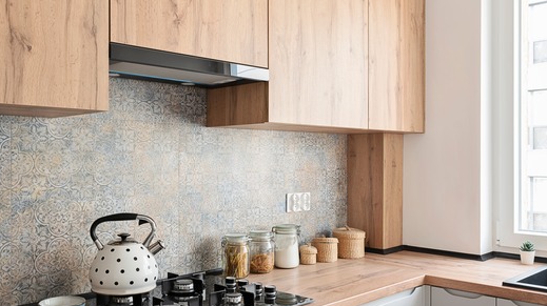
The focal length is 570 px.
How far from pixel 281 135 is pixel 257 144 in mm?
172

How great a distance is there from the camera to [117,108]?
204cm

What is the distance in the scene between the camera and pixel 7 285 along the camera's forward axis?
5.80ft

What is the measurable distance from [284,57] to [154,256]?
0.87 m

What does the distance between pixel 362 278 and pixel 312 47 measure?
0.96 m

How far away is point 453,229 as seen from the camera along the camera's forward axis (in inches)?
114

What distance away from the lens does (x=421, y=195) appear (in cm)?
302

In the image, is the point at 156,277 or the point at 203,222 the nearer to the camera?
the point at 156,277

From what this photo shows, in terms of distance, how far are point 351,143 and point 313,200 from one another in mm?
415

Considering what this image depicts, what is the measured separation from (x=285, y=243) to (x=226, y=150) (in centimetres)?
48

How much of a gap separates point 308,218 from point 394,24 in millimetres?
1036

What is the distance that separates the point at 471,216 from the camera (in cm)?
283

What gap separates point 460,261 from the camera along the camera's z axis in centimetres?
277

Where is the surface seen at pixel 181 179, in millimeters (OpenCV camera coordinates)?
(-360, 103, 2262)

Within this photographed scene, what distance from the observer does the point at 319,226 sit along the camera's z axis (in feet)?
9.52

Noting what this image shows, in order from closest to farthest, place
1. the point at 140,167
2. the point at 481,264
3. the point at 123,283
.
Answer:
the point at 123,283
the point at 140,167
the point at 481,264

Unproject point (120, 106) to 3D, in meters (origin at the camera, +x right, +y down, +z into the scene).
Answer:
(-0.55, -0.17, 2.05)

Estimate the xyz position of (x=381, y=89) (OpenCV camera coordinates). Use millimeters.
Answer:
(500, -295, 2663)

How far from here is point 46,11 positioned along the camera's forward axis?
58.4 inches

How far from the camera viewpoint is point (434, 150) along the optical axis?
2.96 metres

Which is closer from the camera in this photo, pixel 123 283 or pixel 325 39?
pixel 123 283

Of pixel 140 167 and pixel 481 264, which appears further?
pixel 481 264

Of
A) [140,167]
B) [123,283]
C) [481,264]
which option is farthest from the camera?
[481,264]
